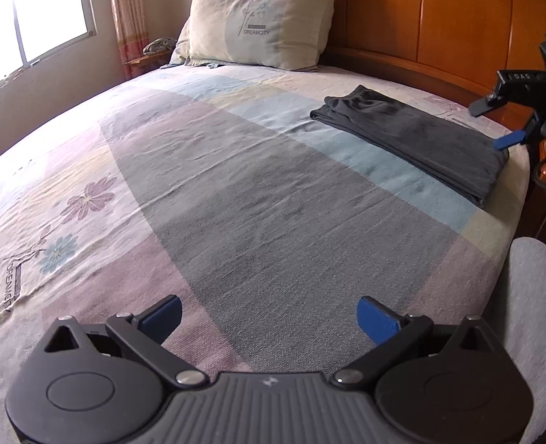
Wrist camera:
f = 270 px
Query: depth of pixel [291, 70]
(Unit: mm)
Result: 753 millimeters
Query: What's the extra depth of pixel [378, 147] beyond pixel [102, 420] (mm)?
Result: 330 millimeters
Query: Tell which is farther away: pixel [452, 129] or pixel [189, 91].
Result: pixel [189, 91]
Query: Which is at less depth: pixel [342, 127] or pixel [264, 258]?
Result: pixel [264, 258]
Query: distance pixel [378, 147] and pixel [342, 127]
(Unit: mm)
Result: 76 millimeters
